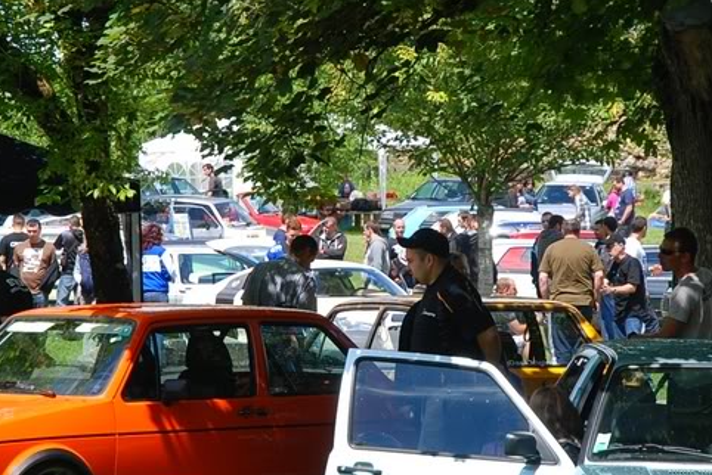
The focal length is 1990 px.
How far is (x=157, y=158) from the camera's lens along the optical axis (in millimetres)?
46812

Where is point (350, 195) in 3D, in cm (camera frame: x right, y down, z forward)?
(-13, -104, 4938)

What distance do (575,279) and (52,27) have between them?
8365 mm

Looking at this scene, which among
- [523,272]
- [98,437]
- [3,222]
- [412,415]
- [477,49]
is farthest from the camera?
[3,222]

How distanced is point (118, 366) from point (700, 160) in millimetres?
5861

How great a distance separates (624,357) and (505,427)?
70 cm

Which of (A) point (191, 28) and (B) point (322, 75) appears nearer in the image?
(A) point (191, 28)

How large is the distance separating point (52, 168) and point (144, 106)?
104 centimetres

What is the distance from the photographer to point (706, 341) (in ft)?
33.1

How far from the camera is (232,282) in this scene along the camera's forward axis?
28776 millimetres

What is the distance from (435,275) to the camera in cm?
1118

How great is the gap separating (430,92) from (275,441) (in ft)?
59.1

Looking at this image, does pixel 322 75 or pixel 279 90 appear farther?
pixel 322 75

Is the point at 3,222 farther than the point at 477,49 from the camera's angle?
Yes

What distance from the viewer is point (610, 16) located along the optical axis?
46.2ft

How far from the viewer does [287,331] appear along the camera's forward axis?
42.5 ft

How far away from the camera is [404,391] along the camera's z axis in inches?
380

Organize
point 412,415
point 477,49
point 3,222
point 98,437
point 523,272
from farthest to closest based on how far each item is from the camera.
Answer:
point 3,222
point 523,272
point 477,49
point 98,437
point 412,415

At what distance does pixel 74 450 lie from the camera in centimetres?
1180

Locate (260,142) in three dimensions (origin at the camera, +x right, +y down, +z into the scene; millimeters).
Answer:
(-671, -671, 14052)

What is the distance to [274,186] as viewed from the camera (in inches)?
561

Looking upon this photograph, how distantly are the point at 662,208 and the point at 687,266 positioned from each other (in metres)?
39.0

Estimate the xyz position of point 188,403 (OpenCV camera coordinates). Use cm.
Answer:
(-104, 103, 1235)
